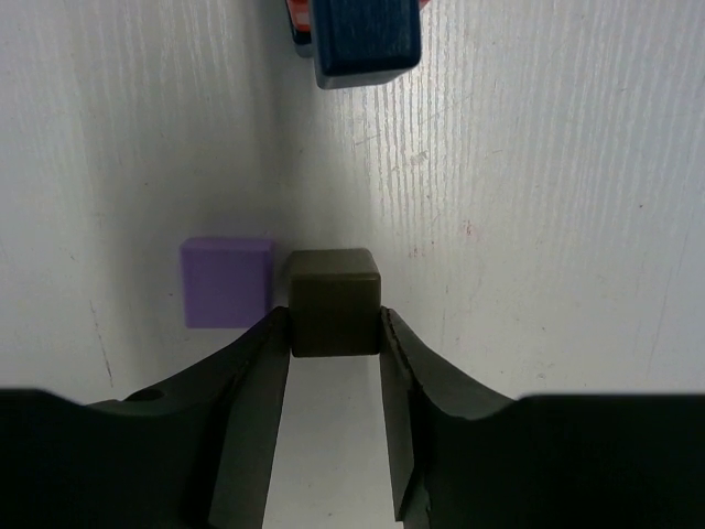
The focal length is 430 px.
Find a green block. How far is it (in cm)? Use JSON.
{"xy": [334, 283], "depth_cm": 13.7}
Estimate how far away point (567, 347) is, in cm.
18.1
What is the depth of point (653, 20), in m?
0.143
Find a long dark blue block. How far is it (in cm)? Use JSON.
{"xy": [366, 39], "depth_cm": 5.8}
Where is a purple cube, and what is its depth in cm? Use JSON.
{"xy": [226, 272], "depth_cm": 14.4}
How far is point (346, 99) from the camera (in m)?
0.143
